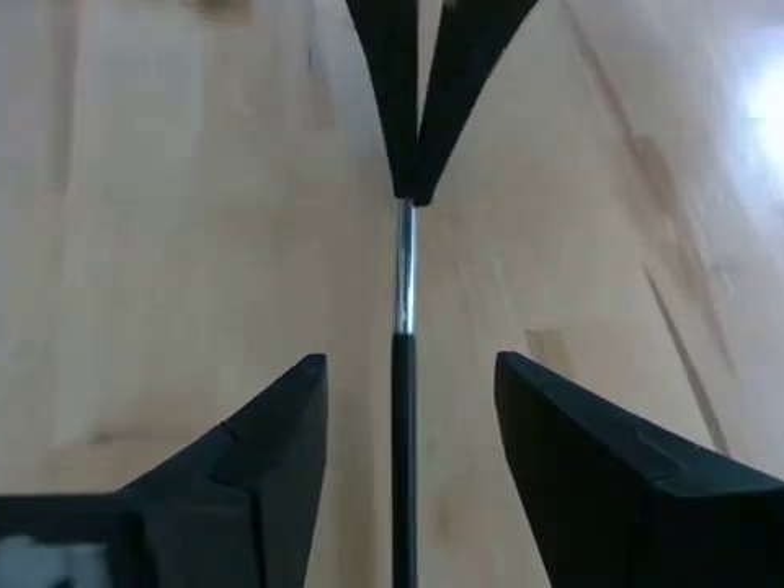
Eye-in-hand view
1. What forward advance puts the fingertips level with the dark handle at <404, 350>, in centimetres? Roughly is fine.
4
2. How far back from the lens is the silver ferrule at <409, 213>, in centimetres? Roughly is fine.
17
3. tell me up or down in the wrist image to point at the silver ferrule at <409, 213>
up
